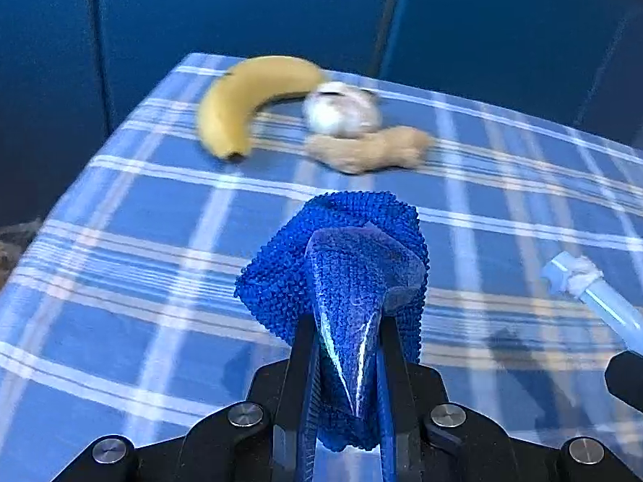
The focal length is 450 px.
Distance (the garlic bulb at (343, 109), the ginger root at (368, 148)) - 37 mm.
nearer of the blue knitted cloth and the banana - The blue knitted cloth.
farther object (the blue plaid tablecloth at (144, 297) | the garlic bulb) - The garlic bulb.
